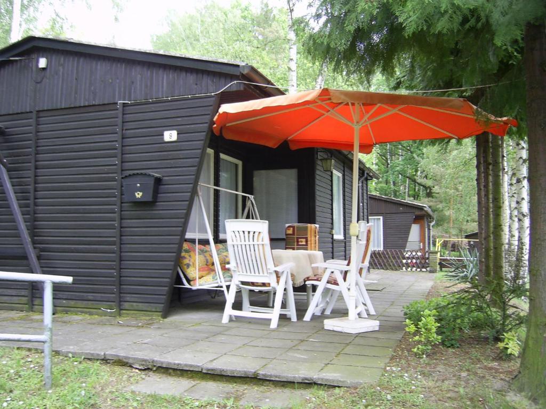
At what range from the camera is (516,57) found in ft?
14.1

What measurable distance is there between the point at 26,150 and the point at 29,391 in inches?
147

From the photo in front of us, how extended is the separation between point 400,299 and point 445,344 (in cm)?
339

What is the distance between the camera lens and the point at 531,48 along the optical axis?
3023 mm

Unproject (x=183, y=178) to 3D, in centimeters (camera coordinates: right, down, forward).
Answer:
(-97, -29, 516)

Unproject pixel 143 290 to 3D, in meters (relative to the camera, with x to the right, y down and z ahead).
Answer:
(-1.43, 0.95, 5.27)

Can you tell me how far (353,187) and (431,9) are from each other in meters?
1.91

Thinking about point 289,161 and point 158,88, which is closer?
point 158,88

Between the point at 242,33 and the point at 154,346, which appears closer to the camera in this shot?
the point at 154,346

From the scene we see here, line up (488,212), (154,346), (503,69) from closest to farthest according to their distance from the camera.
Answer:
(154,346) → (503,69) → (488,212)

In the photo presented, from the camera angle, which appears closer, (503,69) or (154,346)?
(154,346)

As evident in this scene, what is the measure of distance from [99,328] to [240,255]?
5.01ft

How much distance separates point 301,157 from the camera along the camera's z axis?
7.68 m

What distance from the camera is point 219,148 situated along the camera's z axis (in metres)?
7.02

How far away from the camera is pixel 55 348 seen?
12.4ft

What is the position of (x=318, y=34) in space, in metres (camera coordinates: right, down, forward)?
(0.40, -1.48, 4.14)

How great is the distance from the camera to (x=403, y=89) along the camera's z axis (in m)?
6.82

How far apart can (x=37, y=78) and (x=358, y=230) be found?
14.3 feet

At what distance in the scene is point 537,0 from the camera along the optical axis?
2.67 m

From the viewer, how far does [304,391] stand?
114 inches

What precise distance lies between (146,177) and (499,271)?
4563mm

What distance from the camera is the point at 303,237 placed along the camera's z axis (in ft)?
23.2

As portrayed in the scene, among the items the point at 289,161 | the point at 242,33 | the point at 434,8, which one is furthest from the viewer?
the point at 242,33
